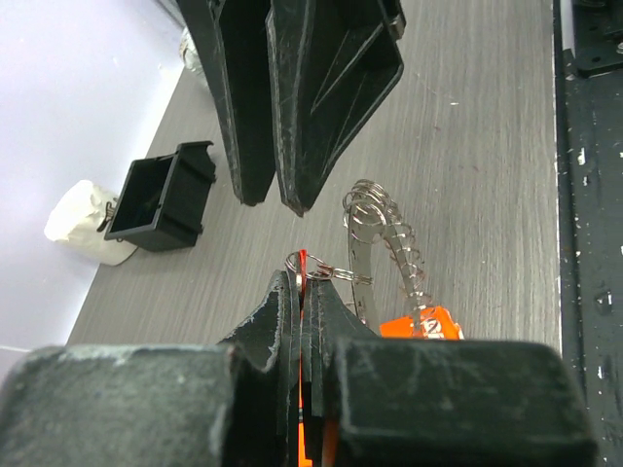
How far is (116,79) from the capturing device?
2.456 ft

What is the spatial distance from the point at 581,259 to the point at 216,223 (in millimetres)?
440

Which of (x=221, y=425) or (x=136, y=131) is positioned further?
(x=136, y=131)

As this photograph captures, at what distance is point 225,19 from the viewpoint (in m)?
0.144

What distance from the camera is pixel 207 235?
0.557 meters

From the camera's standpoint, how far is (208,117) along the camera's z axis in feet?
2.301

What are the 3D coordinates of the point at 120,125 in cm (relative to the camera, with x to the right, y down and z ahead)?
(-38.2, -21.8, 75.3)

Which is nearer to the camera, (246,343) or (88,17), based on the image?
(246,343)

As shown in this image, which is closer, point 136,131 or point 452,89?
point 452,89

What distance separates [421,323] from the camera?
320 millimetres

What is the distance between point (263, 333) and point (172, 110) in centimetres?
80.8

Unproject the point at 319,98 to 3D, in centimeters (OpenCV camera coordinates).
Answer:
(0.3, -5.2, 14.5)

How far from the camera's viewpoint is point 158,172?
0.646 metres

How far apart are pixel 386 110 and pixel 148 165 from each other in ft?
1.301

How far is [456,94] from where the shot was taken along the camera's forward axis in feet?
1.408

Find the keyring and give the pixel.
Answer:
(375, 219)

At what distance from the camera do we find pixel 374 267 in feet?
1.293

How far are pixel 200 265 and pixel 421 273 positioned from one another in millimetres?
319
